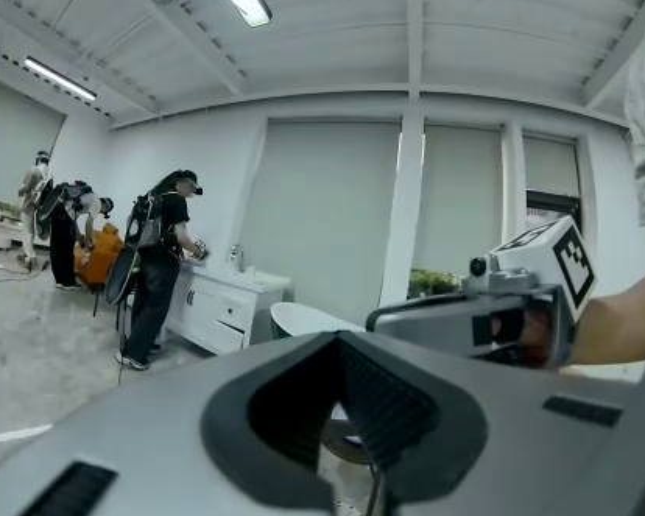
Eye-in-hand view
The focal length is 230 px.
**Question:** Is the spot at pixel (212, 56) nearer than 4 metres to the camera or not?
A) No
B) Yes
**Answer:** B)

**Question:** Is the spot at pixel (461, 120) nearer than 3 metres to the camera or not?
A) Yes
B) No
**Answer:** A)

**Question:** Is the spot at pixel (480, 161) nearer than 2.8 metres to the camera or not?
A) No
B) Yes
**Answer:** B)

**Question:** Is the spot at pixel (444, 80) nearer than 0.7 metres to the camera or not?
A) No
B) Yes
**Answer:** A)

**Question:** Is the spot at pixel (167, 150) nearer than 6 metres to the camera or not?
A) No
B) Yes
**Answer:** B)

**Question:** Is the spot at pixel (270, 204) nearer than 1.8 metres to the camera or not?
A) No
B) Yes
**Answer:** A)

